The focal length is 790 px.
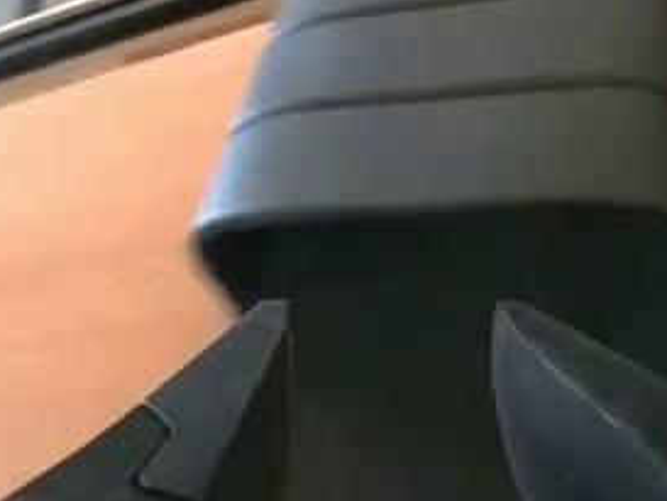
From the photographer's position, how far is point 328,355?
0.510 ft

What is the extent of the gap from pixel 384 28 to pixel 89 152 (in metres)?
0.15

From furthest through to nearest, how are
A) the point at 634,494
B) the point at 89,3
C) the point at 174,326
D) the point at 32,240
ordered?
the point at 89,3
the point at 32,240
the point at 174,326
the point at 634,494

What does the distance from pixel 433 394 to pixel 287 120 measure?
0.06 meters

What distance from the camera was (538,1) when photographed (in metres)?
0.13

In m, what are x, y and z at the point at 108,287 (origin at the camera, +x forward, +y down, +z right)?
(0.244, 0.011, -0.069)

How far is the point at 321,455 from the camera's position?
15.8 cm

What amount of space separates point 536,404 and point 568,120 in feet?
0.16

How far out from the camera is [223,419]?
0.07 meters

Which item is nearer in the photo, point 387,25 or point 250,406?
point 250,406

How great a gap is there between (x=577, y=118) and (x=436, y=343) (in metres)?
0.05

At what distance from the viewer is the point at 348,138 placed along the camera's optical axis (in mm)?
136

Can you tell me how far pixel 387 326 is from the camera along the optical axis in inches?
5.85

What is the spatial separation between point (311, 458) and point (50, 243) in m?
0.14

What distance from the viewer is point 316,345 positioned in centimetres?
15.6

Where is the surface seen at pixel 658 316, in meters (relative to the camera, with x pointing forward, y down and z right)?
(0.129, 0.011, 0.053)

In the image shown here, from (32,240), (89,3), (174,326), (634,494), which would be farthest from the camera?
(89,3)

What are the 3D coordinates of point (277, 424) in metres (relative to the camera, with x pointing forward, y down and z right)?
(0.085, 0.018, -0.006)

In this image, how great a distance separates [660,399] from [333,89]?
85 millimetres

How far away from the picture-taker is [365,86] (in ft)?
0.46

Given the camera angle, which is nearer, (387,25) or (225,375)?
(225,375)

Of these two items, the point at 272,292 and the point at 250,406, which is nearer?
the point at 250,406

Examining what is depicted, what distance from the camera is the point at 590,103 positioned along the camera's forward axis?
121 millimetres
